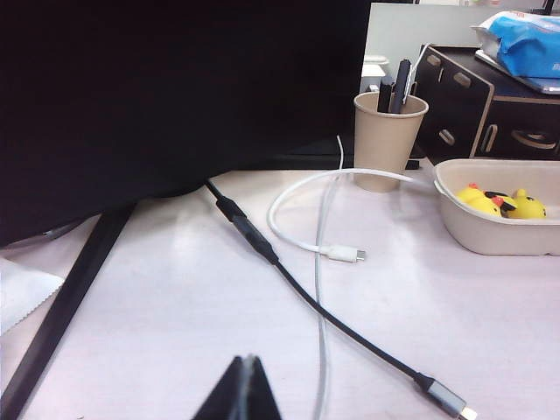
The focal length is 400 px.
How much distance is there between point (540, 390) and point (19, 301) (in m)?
0.357

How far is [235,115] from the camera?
1.139 feet

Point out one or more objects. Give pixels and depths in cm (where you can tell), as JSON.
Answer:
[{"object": "yellow duck", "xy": [528, 205], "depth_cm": 37.3}, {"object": "white cable", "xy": [317, 249]}, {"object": "black cable", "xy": [297, 289]}]

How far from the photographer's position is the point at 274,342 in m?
0.269

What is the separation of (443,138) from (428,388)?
31.9 cm

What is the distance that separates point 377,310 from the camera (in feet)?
0.973

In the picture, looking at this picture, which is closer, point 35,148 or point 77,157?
point 35,148

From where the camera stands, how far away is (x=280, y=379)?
0.807ft

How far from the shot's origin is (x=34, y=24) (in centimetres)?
22.8

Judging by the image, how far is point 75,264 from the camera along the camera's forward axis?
324 millimetres

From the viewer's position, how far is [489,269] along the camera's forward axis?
13.39 inches

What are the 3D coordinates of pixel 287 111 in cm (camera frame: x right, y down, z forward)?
(0.0, -9.6, 38.3)

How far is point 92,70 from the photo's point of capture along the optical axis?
0.850ft

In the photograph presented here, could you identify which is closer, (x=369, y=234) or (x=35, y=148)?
(x=35, y=148)

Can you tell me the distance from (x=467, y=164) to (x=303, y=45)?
201 millimetres

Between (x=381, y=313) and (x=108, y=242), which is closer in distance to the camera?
(x=381, y=313)

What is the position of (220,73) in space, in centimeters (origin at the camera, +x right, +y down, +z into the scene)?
(-5.3, -11.0, 31.8)

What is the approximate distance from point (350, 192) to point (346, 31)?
0.537 ft
